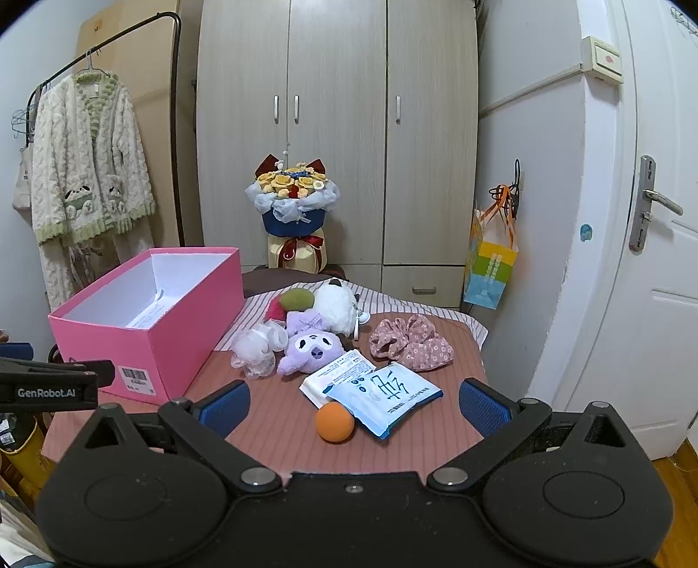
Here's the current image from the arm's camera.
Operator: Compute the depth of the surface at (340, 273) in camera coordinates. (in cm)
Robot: 113.1 centimetres.
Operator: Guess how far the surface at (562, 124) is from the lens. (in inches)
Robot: 20.8 inches.
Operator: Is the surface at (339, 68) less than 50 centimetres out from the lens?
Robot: No.
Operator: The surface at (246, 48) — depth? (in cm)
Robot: 84.8 centimetres.
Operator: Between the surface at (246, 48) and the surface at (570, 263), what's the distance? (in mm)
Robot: 1227 millimetres.
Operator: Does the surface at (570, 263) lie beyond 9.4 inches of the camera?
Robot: Yes.
